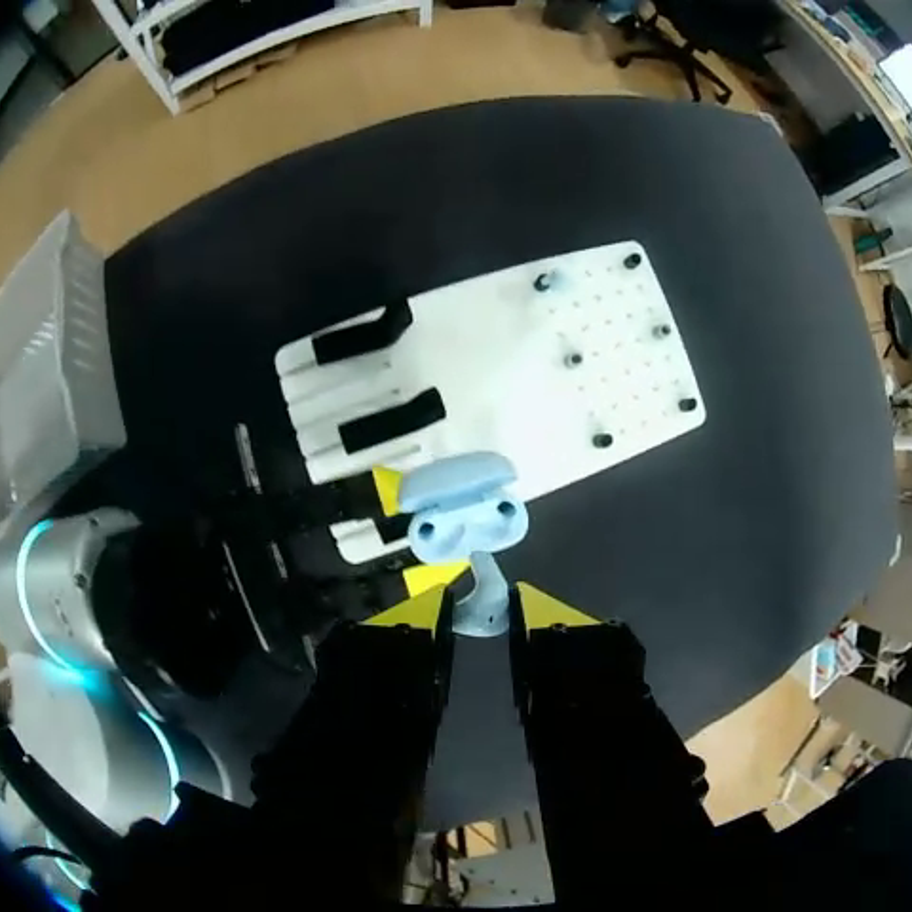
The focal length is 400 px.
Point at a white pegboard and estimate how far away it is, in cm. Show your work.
Position in the image: (555, 371)
Edges: (455, 285), (526, 498)
Size in the image = √((526 − 455)² + (498 − 285)²) = 225 px
Real size ≈ 15.8 cm
Depth = focal length × real size ÷ size in the image = 400 × 15.8 ÷ 225 = 28.1 cm
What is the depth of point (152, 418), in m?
0.239
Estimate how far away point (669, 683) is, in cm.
30.4
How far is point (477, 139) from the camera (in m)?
0.276
